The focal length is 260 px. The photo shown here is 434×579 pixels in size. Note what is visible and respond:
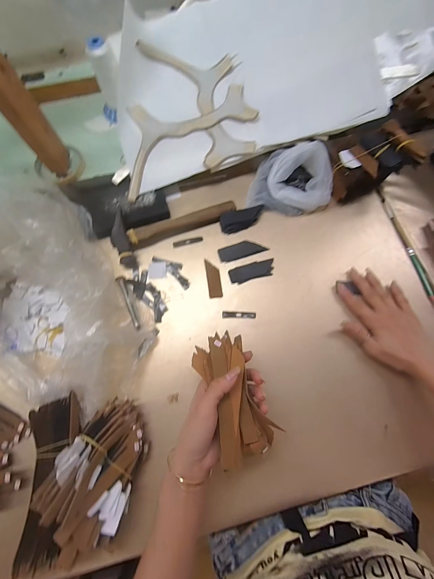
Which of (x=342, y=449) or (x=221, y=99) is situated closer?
(x=342, y=449)

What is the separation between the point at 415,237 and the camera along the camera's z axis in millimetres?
454

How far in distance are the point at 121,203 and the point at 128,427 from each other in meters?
0.353

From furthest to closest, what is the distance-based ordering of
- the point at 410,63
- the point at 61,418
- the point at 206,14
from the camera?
1. the point at 206,14
2. the point at 410,63
3. the point at 61,418

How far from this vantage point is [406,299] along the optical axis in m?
0.408

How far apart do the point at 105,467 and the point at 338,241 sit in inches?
19.00

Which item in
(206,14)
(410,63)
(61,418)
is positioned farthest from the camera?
(206,14)

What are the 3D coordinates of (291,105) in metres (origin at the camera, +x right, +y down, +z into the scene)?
(0.136, -0.335, 0.480)

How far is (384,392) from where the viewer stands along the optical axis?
38.3 centimetres

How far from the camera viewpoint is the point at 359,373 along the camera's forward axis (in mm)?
391

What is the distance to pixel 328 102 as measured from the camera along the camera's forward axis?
47.2cm

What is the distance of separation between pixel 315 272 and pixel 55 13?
0.634 m

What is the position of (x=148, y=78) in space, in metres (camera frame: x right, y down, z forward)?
(-0.124, -0.383, 0.478)

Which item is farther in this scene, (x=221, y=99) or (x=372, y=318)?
(x=221, y=99)

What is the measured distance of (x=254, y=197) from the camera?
0.465 metres

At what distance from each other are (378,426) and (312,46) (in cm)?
65.3

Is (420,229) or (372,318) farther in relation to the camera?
(420,229)

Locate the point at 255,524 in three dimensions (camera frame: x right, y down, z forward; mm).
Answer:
(55, 339, 381)

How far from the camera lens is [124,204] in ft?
1.496

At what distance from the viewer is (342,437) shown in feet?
1.221

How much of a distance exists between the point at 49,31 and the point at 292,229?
1.844 ft

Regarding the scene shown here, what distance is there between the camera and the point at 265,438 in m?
0.307

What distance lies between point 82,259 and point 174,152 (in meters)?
0.246
